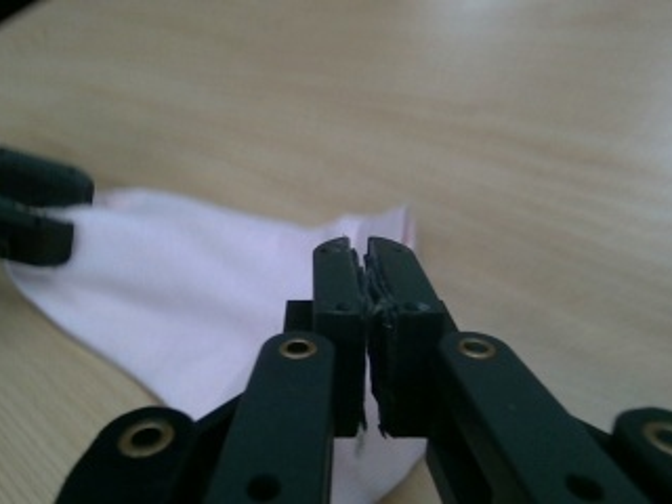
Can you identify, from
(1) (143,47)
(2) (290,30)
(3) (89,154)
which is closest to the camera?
(3) (89,154)

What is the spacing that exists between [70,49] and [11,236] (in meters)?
0.259

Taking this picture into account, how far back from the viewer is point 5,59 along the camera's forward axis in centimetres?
37.1

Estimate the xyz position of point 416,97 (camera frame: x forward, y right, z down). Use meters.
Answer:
(0.222, 0.039, -0.075)

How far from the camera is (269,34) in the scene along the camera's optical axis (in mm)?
296

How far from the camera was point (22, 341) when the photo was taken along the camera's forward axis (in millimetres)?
178

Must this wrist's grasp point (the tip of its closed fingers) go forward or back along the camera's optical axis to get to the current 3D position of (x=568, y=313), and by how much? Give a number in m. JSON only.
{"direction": "forward", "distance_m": 0.028}

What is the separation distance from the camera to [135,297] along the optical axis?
172mm

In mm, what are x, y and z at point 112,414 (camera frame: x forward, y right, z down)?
(150, -75, 55)

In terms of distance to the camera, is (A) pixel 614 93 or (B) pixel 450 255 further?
(A) pixel 614 93

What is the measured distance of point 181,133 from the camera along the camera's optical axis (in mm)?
246

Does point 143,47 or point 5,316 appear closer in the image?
point 5,316

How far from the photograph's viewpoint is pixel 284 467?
4.9 centimetres

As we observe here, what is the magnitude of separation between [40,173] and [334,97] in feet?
0.463

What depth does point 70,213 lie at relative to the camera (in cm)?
19.0

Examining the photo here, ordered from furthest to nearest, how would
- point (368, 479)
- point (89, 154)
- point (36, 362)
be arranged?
1. point (89, 154)
2. point (36, 362)
3. point (368, 479)

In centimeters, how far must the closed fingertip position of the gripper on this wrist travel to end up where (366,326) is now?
3.1

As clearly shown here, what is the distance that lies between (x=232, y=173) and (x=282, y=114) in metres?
0.046

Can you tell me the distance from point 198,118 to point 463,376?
0.228 m

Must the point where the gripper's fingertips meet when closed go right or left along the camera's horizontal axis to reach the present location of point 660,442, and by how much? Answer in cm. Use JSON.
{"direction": "right", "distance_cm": 3.3}

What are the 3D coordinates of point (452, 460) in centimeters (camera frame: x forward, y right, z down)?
(7.1, 1.8, 3.2)

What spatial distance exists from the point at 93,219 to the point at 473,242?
0.150 meters

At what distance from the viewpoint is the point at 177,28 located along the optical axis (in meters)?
0.334

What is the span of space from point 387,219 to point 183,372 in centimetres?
8.9

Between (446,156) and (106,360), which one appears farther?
(446,156)

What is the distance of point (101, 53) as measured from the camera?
1.098ft

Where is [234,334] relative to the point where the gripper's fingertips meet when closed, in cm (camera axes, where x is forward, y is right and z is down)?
(4.1, -4.0, 2.2)
